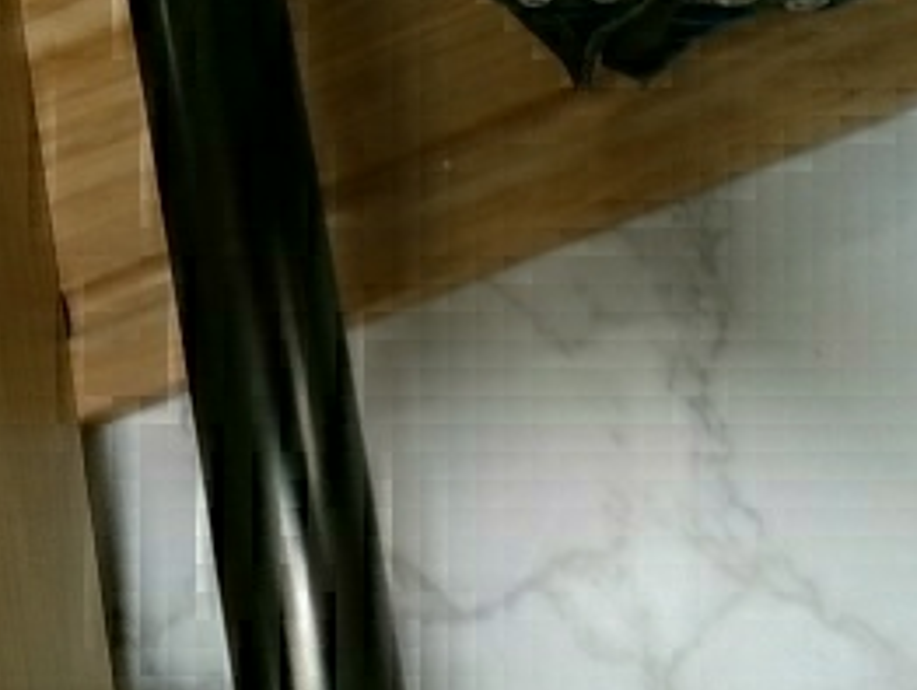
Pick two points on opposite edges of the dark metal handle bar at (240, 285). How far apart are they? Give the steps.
Real size ≈ 2.0 cm
Opposite edges: (181, 295), (330, 272)
Apparent size = √((330 - 181)² + (295 - 272)²) = 151 px
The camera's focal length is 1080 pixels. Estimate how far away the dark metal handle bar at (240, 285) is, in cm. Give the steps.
Distance from the camera = focal length · real size / apparent size = 1080 · 2.0 / 151 = 14.3 cm
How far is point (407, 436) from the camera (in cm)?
21.4
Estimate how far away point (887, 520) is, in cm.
20.2
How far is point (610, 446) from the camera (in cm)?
20.9
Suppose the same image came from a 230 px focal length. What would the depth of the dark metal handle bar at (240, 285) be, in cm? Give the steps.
Distance from the camera = focal length · real size / apparent size = 230 · 2.0 / 151 = 3.0 cm
